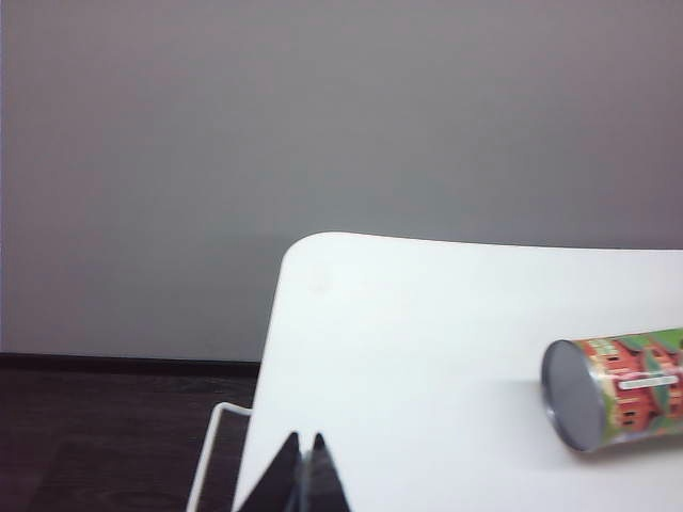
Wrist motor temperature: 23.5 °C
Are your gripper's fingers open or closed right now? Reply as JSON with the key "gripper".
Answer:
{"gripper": "closed"}
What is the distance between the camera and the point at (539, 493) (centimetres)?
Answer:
28 cm.
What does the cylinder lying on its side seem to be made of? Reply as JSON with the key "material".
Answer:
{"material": "metal"}
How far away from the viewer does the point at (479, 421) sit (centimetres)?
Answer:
32 cm.
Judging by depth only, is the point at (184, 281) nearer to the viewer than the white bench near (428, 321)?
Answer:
Nope.
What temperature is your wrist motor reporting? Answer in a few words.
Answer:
23.5 °C
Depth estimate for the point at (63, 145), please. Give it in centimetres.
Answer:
82 cm.
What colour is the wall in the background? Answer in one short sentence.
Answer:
The wall is grey.
